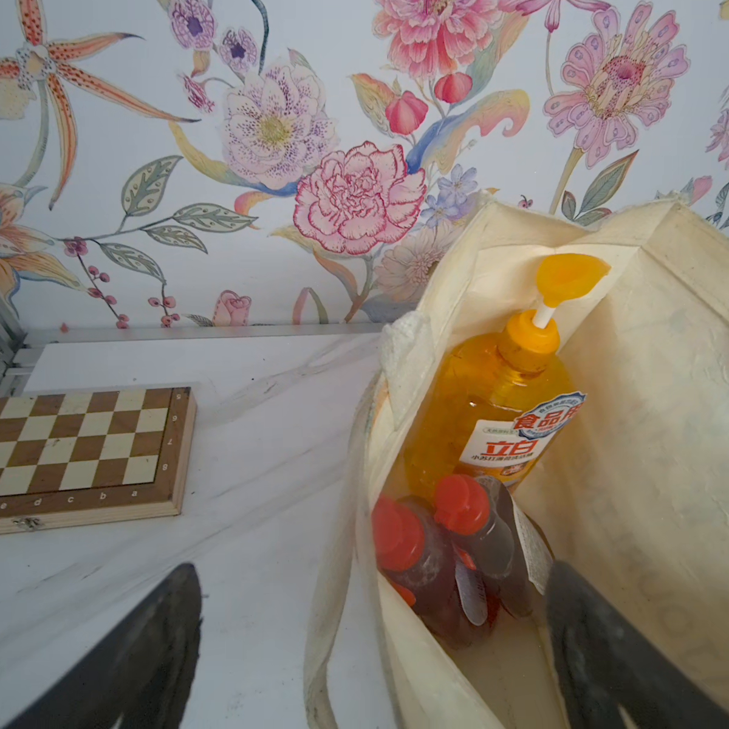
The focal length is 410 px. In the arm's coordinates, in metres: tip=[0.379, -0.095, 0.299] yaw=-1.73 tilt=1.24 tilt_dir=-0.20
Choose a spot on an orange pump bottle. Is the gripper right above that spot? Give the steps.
Orange pump bottle: at (485, 411)
Spot straight below the gripper: (330, 719)
Error right in the picture ≈ 0.084 m
Error up in the picture ≈ 0.131 m
Picture right, in the arm's axes = (cos(yaw), sin(yaw)) = (cos(-1.73), sin(-1.73)) = (-0.159, -0.987)
Picture up, in the arm's axes = (-sin(yaw), cos(yaw)) = (0.987, -0.159)
Move = error right * picture right + error up * picture up = 0.084 * (-0.159, -0.987) + 0.131 * (0.987, -0.159) = (0.116, -0.104) m
Goal = tip + move = (0.379, -0.095) + (0.116, -0.104) = (0.495, -0.199) m
Distance to move = sqrt(0.116^2 + (-0.104)^2) = 0.156 m
Lined up (within 0.02 m)? 0.156 >= 0.02, so no
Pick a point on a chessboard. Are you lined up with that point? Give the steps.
Chessboard: at (38, 454)
Spot straight below the gripper: (330, 719)
Error right in the picture ≈ -0.281 m
Error up in the picture ≈ 0.172 m
Picture right, in the arm's axes = (cos(yaw), sin(yaw)) = (cos(-1.73), sin(-1.73)) = (-0.159, -0.987)
Picture up, in the arm's axes = (-sin(yaw), cos(yaw)) = (0.987, -0.159)
Move = error right * picture right + error up * picture up = -0.281 * (-0.159, -0.987) + 0.172 * (0.987, -0.159) = (0.214, 0.250) m
Goal = tip + move = (0.379, -0.095) + (0.214, 0.250) = (0.593, 0.155) m
Distance to move = sqrt(0.214^2 + 0.250^2) = 0.329 m
Lined up (within 0.02 m)? 0.329 >= 0.02, so no
